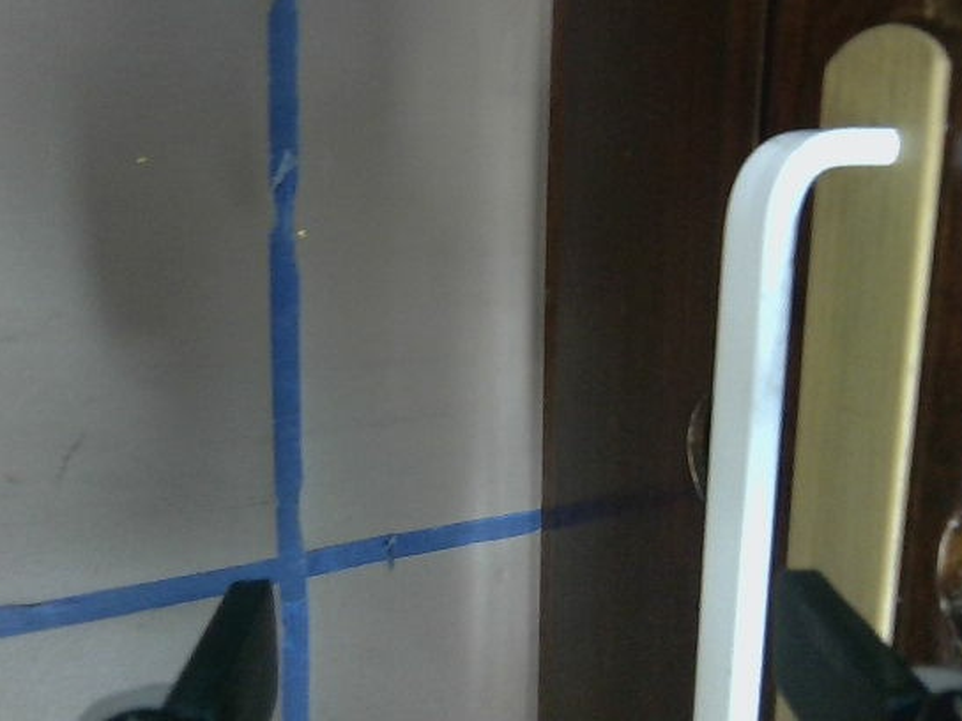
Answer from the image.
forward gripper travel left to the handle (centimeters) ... 0.7
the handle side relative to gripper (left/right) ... right
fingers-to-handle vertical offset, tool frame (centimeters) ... 8.3 up
